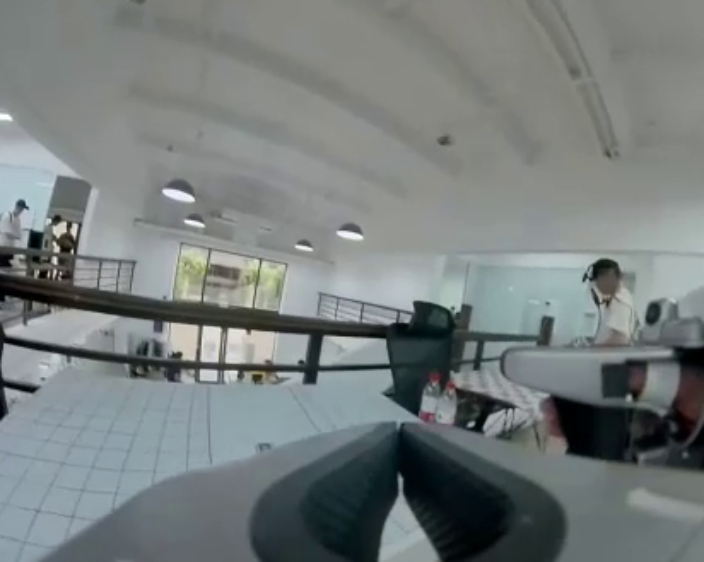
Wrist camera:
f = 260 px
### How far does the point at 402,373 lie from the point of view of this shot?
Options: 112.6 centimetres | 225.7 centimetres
112.6 centimetres

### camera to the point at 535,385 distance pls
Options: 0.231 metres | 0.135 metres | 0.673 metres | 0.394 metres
0.135 metres

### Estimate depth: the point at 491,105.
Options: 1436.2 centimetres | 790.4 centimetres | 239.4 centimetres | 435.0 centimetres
239.4 centimetres

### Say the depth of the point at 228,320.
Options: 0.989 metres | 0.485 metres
0.989 metres

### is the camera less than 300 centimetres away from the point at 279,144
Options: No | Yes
No

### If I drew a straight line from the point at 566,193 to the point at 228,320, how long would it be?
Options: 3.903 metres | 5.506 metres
3.903 metres

